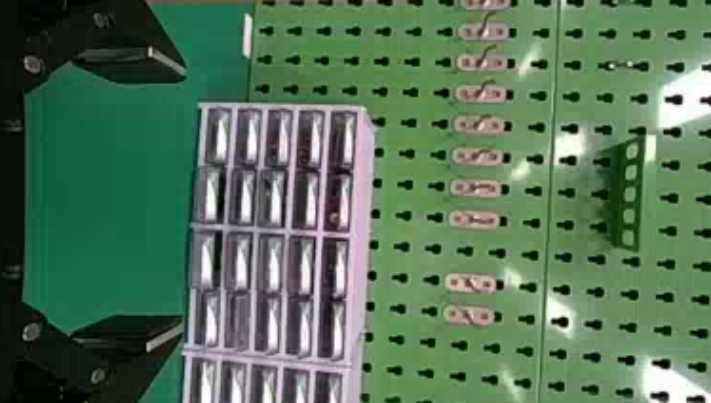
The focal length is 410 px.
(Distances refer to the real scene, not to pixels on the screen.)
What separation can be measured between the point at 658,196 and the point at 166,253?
0.82 meters

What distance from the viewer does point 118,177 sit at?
1.684ft

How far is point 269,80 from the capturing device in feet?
2.73

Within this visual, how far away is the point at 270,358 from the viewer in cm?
61.4

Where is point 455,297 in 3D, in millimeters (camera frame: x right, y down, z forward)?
(187, 180, 762)

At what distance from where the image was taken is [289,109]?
0.63 meters

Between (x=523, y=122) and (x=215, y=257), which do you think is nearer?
(x=215, y=257)

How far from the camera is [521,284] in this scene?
0.77 m

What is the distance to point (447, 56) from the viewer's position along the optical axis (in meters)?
0.78

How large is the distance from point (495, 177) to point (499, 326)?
0.28m

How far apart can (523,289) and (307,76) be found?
1.930 feet

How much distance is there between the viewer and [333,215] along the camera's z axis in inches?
24.52

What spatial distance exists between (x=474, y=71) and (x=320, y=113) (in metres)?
0.33

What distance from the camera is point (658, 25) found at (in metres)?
0.71

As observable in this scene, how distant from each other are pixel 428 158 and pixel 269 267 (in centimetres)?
35.9

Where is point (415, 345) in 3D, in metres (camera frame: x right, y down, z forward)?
(0.114, 0.272, 0.773)

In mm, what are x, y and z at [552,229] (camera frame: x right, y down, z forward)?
(360, 50, 736)

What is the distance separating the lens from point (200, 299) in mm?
639

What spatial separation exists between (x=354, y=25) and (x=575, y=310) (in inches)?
26.78

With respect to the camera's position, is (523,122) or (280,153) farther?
(523,122)
